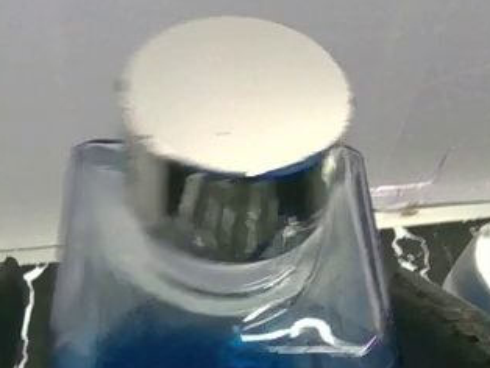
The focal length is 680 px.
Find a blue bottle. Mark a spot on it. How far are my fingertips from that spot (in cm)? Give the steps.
Where the fingertips would meet: at (198, 283), depth ≈ 14.9 cm
Blue bottle: at (223, 343), depth ≈ 10.3 cm
Forward = object depth - fingertip depth = 10.3 - 14.9 = -4.6 cm
Right of the fingertips ≈ 0.5 cm
Down from the fingertips ≈ 0.4 cm
Distance = sqrt(forward^2 + right^2 + down^2) = sqrt((-4.6)^2 + 0.5^2 + 0.4^2) = 4.6 cm
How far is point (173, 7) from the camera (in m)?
0.342
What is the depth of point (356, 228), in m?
0.114
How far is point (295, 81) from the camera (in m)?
0.099
